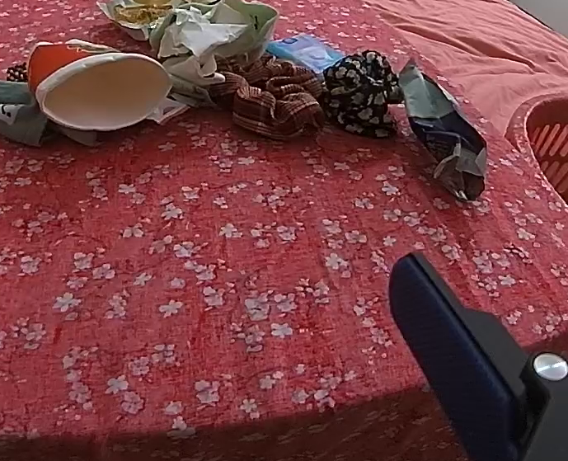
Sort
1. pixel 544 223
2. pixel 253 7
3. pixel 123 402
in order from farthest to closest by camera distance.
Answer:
pixel 253 7 > pixel 544 223 > pixel 123 402

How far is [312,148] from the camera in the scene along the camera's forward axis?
0.346 meters

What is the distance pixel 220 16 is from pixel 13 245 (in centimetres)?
22.9

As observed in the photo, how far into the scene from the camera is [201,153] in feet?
1.066

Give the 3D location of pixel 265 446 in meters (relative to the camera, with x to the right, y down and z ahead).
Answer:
(-0.005, 0.100, 0.218)

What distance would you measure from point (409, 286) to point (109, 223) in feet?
0.650

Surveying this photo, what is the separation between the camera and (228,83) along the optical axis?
34.5cm

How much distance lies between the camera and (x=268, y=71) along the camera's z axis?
36.3 cm

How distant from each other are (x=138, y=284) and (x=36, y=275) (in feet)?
0.171

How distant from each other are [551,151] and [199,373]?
0.481 m

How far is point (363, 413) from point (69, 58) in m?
0.255

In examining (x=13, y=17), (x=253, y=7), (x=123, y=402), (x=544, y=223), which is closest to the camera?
(x=123, y=402)

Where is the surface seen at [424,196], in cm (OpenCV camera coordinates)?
(9.2, -1.9, 32.3)

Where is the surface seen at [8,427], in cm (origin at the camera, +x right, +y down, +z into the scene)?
(-10.5, 8.6, 17.5)

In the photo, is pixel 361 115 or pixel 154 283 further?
pixel 361 115

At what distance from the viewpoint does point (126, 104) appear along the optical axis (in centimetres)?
29.7

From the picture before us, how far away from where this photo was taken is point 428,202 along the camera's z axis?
319 mm

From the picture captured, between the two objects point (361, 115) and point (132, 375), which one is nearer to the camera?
point (132, 375)

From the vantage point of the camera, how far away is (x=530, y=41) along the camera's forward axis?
4.248 ft

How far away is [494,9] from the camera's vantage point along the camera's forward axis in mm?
1470

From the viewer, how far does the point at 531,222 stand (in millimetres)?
320

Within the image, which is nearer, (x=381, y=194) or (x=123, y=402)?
(x=123, y=402)

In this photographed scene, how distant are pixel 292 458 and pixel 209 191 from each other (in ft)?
0.525
